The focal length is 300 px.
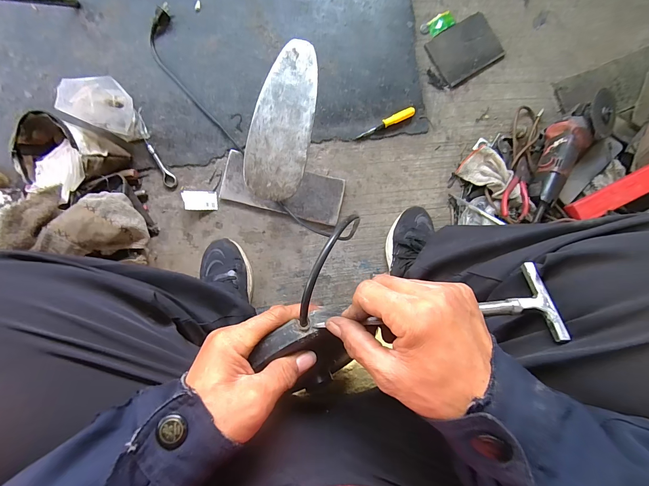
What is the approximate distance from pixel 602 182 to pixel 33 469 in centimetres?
89.2

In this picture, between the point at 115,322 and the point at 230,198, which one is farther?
the point at 230,198

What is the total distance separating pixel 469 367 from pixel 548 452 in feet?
0.21

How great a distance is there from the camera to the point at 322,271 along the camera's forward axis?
0.64m

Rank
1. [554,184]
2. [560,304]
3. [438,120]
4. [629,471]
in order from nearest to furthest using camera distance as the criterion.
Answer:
[629,471] < [560,304] < [554,184] < [438,120]

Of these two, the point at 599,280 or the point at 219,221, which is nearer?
the point at 599,280

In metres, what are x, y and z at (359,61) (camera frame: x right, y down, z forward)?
(0.071, -0.367, 0.612)

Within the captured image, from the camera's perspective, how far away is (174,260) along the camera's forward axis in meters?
0.60

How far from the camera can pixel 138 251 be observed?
535 mm

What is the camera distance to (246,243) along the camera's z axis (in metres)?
0.62

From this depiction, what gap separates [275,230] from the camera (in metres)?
0.63

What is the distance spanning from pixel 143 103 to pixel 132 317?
479mm

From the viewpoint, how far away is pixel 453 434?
7.59 inches

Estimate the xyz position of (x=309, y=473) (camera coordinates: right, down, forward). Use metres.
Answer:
(-0.013, 0.197, 0.259)

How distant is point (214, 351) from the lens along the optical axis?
225mm

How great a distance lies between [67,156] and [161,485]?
488 millimetres

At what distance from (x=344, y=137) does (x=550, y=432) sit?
0.56 meters

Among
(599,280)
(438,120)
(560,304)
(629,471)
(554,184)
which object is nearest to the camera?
(629,471)

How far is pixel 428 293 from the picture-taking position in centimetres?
20.4

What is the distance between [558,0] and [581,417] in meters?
0.82

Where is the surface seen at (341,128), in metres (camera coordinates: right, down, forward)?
(0.035, -0.235, 0.624)

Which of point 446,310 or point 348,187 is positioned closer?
point 446,310

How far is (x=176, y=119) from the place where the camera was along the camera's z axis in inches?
22.84
